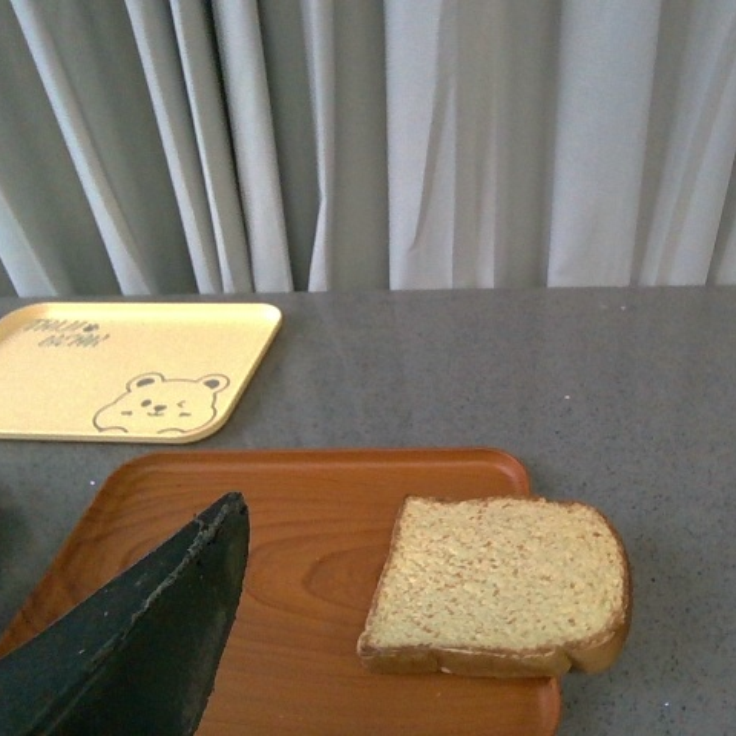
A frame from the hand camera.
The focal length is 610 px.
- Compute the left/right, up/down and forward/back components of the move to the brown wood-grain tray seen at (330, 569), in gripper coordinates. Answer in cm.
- Left 8.4cm; down 22.7cm; forward 19.3cm.
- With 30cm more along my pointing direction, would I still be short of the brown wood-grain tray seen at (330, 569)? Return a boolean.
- False
